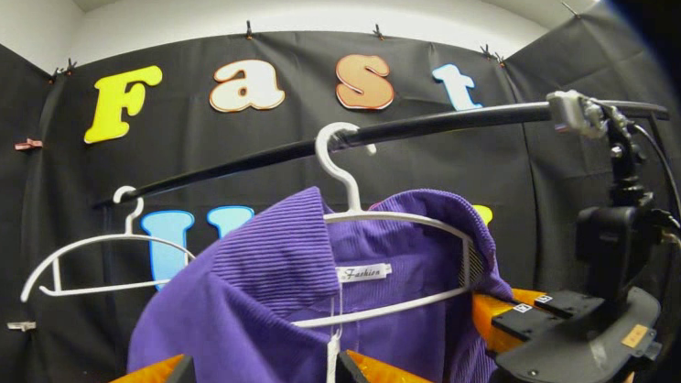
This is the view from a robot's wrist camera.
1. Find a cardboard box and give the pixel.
I don't see a cardboard box.
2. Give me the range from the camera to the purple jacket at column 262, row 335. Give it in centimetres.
19 cm
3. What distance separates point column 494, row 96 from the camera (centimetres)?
107 cm
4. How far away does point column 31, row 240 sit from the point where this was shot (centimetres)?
53 cm
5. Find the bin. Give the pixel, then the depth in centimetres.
No bin in view, so I can't say.
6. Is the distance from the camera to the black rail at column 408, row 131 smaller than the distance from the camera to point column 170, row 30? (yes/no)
yes
